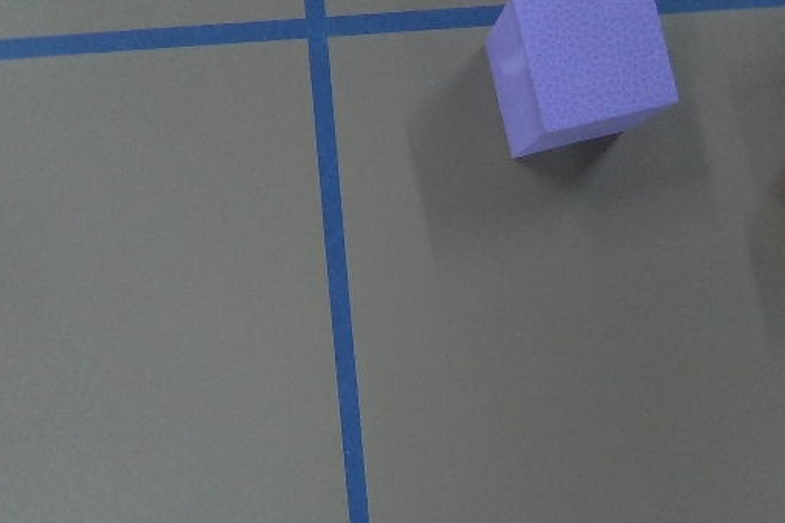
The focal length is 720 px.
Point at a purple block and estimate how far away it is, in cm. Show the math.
Location: (577, 55)
Endpoints: (494, 80), (663, 40)
Size in pixels = √((663 - 494)² + (80 - 40)²) = 174 px
Physical size ≈ 7.9 cm
Distance = focal length · physical size / size in pixels = 720 · 7.9 / 174 = 32.7 cm
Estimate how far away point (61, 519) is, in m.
0.355
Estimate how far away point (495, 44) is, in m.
0.344
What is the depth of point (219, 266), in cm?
35.9
